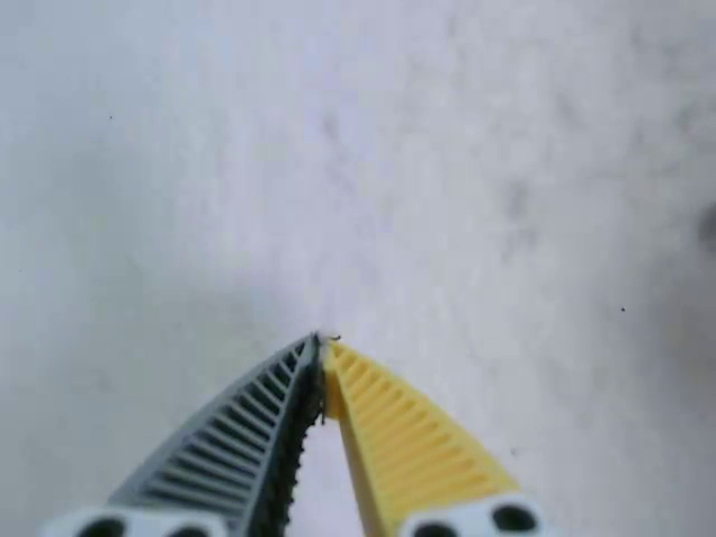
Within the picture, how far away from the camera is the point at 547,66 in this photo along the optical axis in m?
0.166

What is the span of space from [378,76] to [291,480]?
12.9cm

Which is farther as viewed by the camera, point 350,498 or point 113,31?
point 113,31

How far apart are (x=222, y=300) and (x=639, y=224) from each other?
0.134 metres

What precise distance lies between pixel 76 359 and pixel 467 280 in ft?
0.431

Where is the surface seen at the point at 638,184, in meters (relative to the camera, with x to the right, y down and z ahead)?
(0.091, -0.024, 0.159)

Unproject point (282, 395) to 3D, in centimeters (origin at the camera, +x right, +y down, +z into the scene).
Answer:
(-1.4, 2.8, 10.7)

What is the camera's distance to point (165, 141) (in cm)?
17.5

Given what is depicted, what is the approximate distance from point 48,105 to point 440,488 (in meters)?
0.181

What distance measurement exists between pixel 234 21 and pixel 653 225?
0.503 feet

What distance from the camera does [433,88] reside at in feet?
0.552

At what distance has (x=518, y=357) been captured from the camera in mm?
157

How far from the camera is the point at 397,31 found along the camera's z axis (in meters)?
0.171

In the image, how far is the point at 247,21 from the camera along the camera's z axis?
17.7cm

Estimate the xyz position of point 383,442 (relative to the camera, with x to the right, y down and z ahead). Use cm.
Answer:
(0.7, 3.4, 9.5)

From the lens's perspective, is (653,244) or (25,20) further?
(25,20)

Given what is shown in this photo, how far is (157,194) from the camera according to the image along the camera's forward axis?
0.570ft

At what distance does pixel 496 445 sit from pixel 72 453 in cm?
13.6

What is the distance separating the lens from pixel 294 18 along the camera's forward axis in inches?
6.90

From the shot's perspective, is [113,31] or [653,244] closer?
[653,244]

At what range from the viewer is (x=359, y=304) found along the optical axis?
0.535 feet
